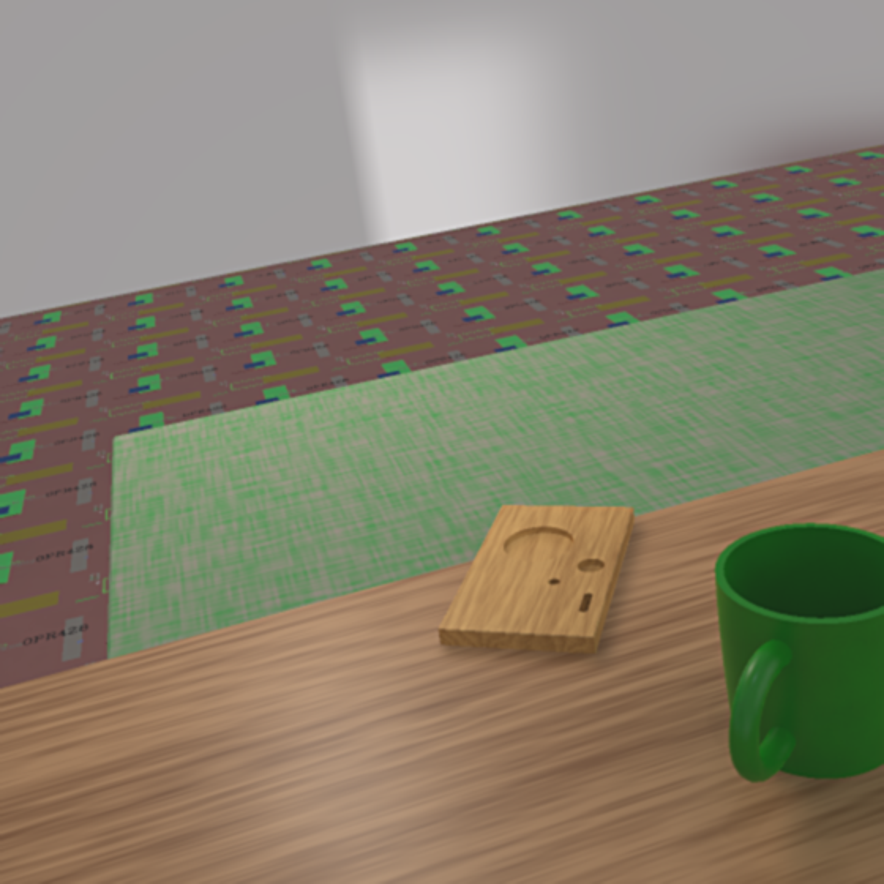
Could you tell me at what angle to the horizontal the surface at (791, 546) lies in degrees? 89°
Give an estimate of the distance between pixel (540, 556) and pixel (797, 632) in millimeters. 205 millimeters
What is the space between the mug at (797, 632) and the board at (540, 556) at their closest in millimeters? 68 millimeters
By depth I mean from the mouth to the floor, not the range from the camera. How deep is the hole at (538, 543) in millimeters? 4 millimeters
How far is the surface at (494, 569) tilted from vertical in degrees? 90°
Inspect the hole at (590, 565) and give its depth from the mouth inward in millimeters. 4 millimeters
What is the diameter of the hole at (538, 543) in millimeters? 36 millimeters
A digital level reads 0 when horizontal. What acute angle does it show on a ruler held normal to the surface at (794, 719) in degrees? 4°
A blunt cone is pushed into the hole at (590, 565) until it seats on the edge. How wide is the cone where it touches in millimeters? 13 millimeters
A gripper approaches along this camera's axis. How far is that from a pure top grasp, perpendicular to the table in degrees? 67°
